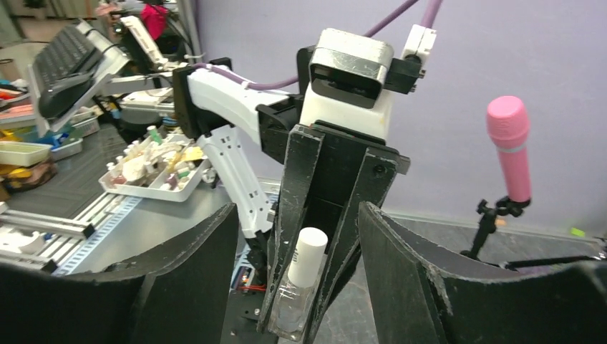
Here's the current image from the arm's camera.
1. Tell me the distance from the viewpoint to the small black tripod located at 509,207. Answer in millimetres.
I'd estimate 490 mm.
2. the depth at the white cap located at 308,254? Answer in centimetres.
Roughly 16 cm.
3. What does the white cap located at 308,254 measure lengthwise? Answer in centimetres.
I make the white cap located at 308,254 about 3 cm.
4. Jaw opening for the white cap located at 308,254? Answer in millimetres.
About 15 mm.
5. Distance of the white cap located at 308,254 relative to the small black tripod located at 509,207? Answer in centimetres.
Just about 47 cm.
